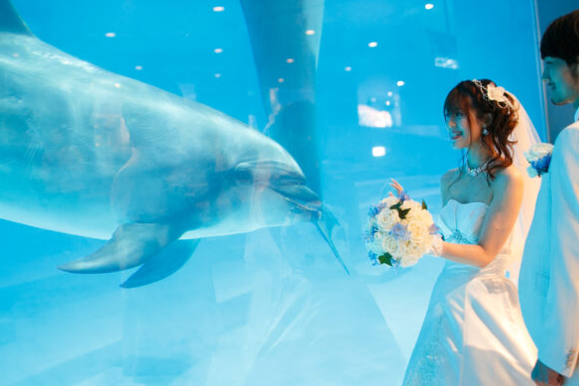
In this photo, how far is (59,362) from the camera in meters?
2.88

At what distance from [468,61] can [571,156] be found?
4.09 meters

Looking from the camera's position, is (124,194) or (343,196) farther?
(343,196)

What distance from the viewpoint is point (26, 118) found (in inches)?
107

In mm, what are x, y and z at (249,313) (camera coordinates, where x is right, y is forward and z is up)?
(-241, 3447, -722)

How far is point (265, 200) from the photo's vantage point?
344 centimetres

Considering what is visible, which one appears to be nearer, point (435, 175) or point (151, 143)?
point (151, 143)

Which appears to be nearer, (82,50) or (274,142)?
(82,50)

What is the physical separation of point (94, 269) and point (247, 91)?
1.38 m

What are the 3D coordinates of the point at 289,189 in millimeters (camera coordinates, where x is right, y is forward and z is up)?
(-1, 3503, 28)

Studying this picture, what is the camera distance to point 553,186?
172 centimetres

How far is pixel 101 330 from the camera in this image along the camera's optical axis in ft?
9.69

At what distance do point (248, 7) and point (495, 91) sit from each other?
66.9 inches

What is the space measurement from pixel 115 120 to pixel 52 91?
329 mm

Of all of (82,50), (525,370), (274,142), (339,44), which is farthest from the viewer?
(339,44)

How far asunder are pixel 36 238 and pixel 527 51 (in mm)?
6973

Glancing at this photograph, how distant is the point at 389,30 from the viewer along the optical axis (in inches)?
176

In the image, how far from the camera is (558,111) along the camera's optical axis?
7808mm

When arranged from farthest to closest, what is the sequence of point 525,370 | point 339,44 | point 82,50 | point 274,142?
1. point 339,44
2. point 274,142
3. point 82,50
4. point 525,370

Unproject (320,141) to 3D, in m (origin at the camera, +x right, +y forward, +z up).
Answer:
(0.21, 3.75, 0.35)

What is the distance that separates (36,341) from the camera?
9.34 feet

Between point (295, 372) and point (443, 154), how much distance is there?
2227 millimetres

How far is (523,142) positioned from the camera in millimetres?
2968
